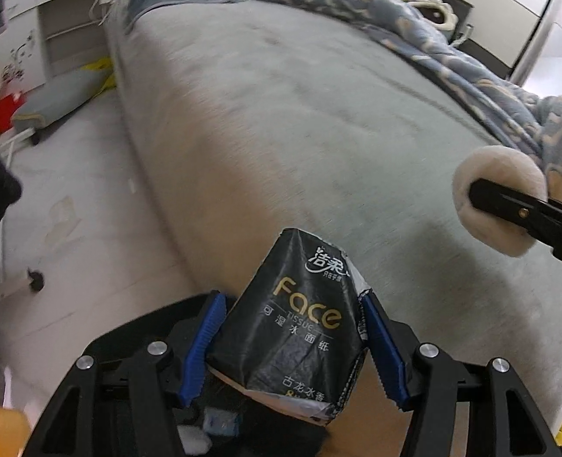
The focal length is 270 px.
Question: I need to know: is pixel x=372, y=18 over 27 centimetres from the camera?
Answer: Yes

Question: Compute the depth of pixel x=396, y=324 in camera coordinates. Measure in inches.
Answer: About 3.6 inches.

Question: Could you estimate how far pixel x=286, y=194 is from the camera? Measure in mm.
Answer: The camera is 202 millimetres from pixel x=286, y=194.

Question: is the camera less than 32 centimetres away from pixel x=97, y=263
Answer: No

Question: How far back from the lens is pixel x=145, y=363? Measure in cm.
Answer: Approximately 6.7 centimetres.

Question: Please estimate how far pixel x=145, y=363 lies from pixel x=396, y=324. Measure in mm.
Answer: About 88 millimetres apart.

